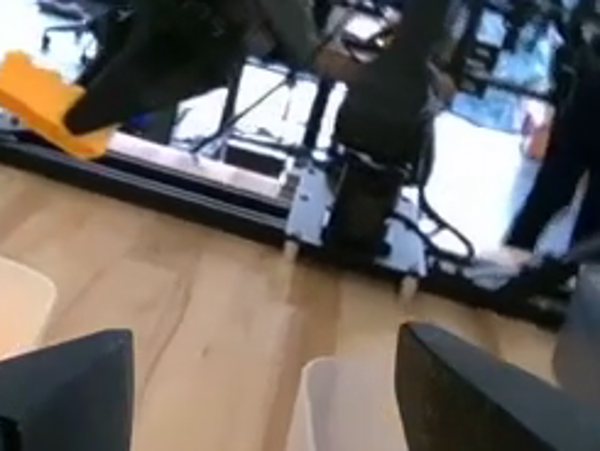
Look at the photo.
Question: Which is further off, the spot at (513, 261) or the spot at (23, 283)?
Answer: The spot at (513, 261).

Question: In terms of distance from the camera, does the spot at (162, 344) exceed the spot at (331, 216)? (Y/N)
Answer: N.

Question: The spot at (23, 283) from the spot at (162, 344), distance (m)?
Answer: 0.148 metres.

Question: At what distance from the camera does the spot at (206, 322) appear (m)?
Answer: 0.569 metres.

